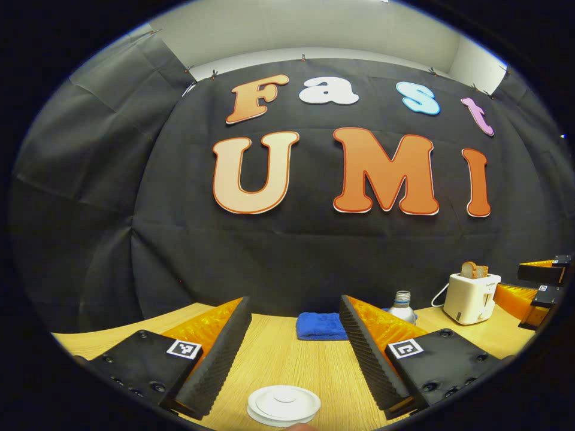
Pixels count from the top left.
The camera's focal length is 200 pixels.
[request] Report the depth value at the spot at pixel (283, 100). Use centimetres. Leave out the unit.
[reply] 66.1
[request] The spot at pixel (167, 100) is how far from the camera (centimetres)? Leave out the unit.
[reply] 64.0
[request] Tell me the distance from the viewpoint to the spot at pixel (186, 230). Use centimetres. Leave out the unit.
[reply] 63.3
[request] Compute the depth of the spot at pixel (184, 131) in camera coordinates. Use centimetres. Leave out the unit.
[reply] 69.6
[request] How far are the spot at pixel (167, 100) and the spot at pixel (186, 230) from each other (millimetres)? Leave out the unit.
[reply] 747
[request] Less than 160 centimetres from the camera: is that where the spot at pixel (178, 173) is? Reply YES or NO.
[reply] YES
